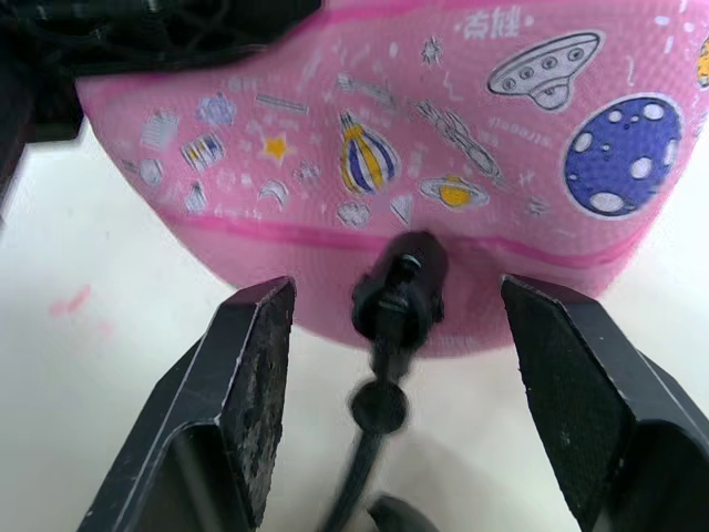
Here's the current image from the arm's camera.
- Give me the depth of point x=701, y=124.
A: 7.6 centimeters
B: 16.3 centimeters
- A
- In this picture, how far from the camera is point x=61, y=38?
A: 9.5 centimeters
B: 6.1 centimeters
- A
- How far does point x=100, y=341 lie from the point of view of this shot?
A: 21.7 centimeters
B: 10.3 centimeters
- A
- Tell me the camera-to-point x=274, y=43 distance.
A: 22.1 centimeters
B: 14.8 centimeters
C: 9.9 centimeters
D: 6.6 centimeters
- C
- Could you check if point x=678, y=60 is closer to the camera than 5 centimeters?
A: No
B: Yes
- A
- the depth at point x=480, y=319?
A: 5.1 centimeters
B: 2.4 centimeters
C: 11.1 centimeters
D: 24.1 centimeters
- C
